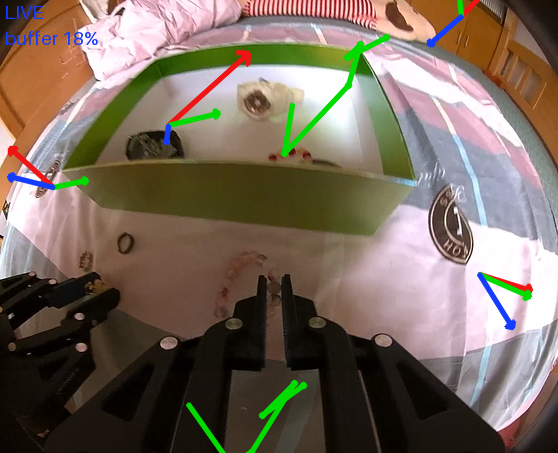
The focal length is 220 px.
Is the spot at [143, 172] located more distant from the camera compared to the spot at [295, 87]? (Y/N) N
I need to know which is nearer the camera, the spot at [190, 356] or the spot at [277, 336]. spot at [190, 356]
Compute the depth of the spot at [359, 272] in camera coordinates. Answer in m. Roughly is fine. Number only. 0.15
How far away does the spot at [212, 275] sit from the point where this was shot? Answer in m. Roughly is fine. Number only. 0.15
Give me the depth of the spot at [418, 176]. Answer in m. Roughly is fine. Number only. 0.18
